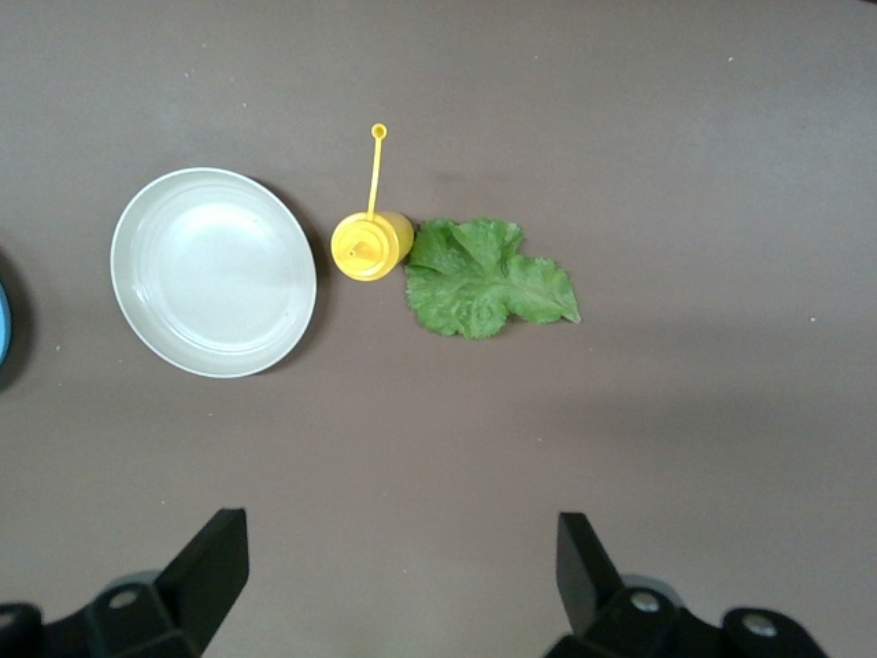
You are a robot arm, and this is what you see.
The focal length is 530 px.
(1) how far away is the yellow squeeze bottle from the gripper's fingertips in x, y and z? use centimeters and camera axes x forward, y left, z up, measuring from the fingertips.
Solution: (19.1, 3.7, 12.0)
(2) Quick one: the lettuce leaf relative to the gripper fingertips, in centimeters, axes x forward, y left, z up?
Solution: (33.4, -3.8, 10.7)
